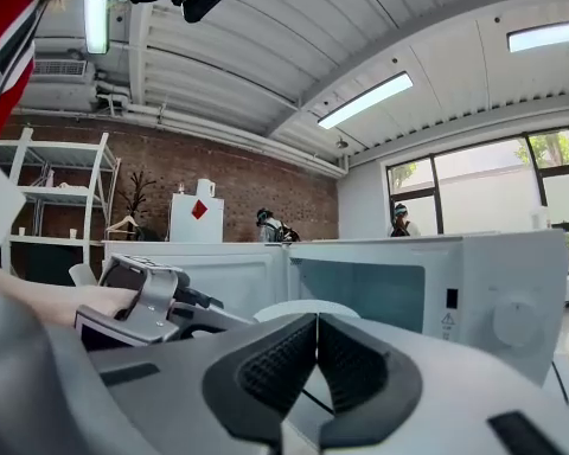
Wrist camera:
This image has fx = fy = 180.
Compare the depth of point column 177, row 266 and point column 229, row 116; which is closer to the camera?

point column 177, row 266

Compare the depth of point column 458, row 89 and point column 257, row 121; which is closer to the camera?

point column 458, row 89

Compare the depth of point column 325, row 91 and point column 245, row 211; which is closer to the camera?

point column 325, row 91

From where this photo was taken, how far away is point column 199, row 166?

around 2.25 m

Say how far point column 458, row 89 is from point column 199, row 166.

around 3.33 m

